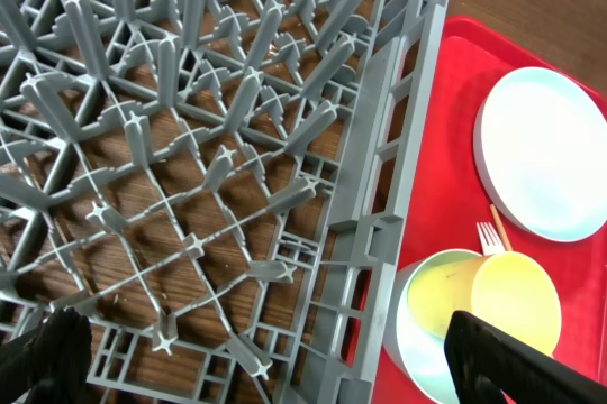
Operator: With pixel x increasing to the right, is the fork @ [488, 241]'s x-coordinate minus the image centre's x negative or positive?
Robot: positive
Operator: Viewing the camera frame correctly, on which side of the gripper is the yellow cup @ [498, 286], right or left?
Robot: right
